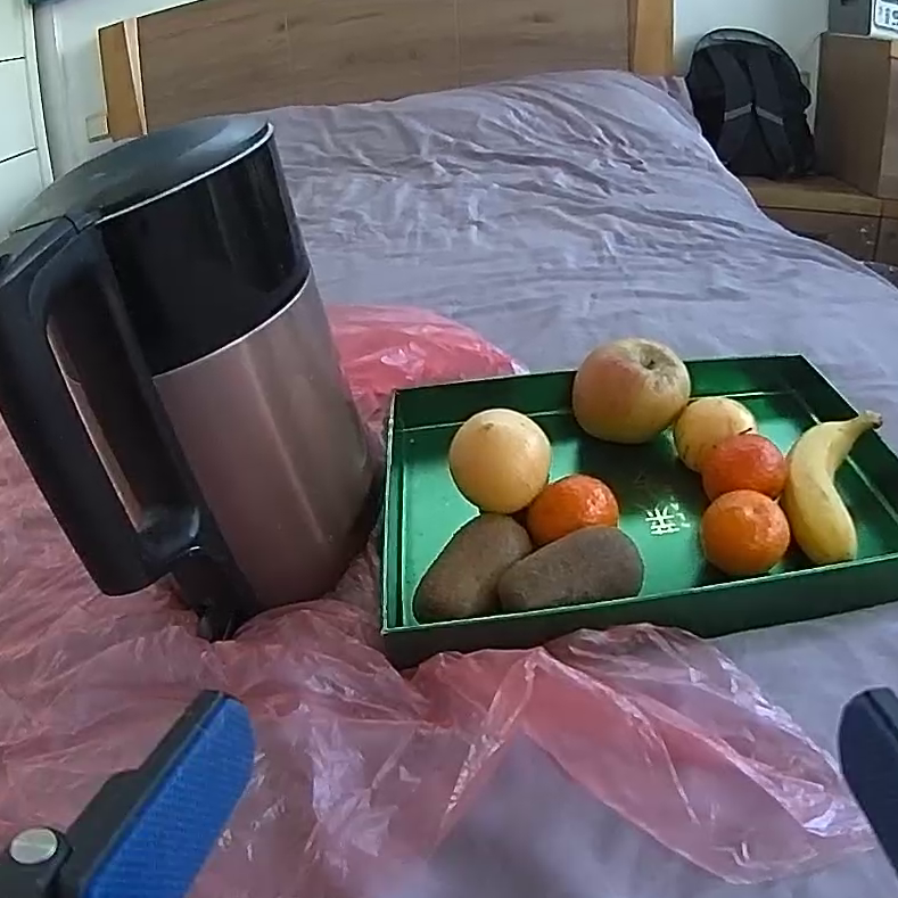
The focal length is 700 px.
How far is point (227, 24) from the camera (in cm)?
139.2
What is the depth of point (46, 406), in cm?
19.3
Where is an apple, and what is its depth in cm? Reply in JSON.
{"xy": [633, 390], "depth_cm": 41.4}
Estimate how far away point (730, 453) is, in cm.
37.2
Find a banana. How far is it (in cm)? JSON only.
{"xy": [821, 485], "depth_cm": 35.8}
